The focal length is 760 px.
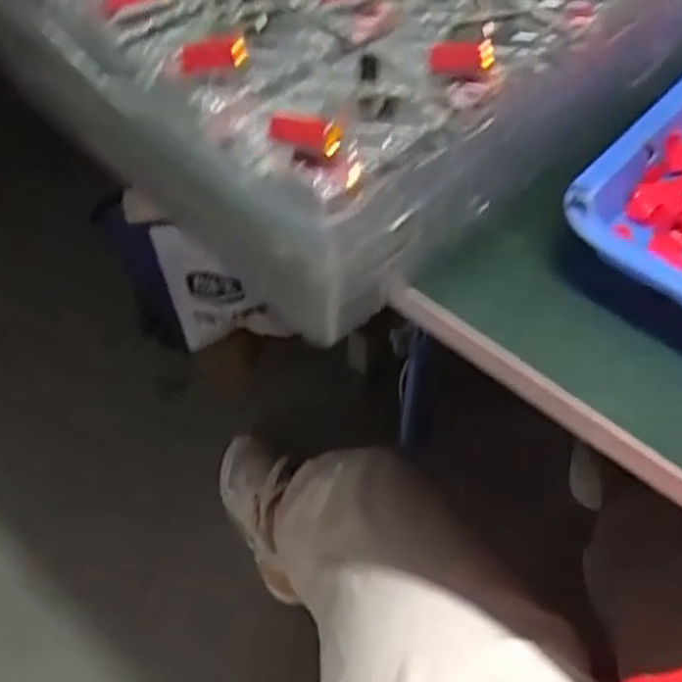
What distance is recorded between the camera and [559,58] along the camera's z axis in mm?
385

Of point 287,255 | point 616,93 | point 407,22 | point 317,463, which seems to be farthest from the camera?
point 317,463

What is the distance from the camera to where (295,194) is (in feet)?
1.006

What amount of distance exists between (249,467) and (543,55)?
2.539 feet

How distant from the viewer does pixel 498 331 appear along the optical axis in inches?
15.66

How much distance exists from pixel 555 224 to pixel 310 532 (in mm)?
350

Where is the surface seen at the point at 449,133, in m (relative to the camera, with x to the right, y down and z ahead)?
(0.051, -0.098, 0.351)

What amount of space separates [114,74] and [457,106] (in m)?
0.162

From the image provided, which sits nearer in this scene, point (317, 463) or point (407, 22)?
point (407, 22)

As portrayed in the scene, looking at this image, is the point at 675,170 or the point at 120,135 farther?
the point at 675,170

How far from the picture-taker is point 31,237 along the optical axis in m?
1.319

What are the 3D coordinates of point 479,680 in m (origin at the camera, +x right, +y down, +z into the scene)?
(0.076, 0.184, 0.423)

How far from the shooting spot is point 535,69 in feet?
1.246

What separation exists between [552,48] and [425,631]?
33.3cm

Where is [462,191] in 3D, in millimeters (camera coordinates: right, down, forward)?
(61, -75, 372)

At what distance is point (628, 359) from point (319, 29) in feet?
0.749

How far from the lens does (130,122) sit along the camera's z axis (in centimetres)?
36.9

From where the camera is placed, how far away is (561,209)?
40.2cm

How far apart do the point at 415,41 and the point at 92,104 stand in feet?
0.534

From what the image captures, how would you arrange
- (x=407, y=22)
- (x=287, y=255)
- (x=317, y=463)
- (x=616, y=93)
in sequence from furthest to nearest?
(x=317, y=463) → (x=616, y=93) → (x=407, y=22) → (x=287, y=255)

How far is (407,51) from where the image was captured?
1.174 ft

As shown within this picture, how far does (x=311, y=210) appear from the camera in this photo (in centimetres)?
30.4

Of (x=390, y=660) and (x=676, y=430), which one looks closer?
(x=676, y=430)
